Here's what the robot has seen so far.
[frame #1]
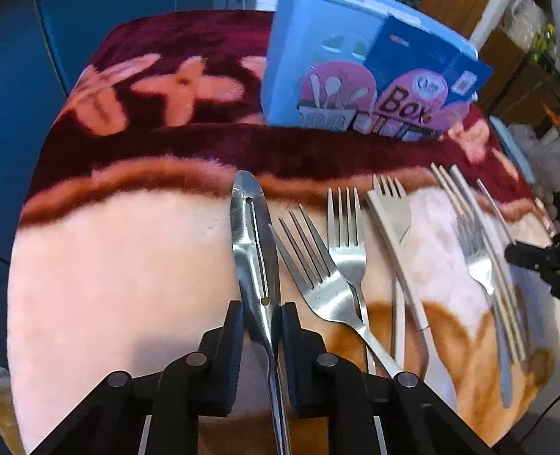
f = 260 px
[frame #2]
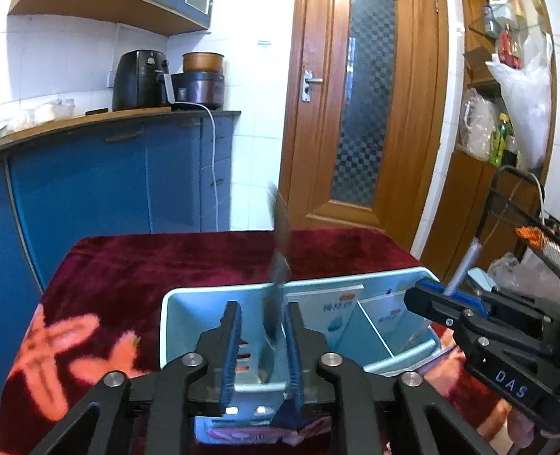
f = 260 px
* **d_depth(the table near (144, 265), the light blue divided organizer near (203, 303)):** 18.0 centimetres
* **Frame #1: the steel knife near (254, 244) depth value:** 12.6 centimetres
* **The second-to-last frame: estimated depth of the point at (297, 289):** 13.4 centimetres
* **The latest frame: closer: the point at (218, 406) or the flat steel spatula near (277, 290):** the point at (218, 406)
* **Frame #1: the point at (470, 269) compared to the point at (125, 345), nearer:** the point at (125, 345)
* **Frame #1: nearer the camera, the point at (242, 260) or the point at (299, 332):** the point at (299, 332)
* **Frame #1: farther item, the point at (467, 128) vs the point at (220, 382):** the point at (467, 128)
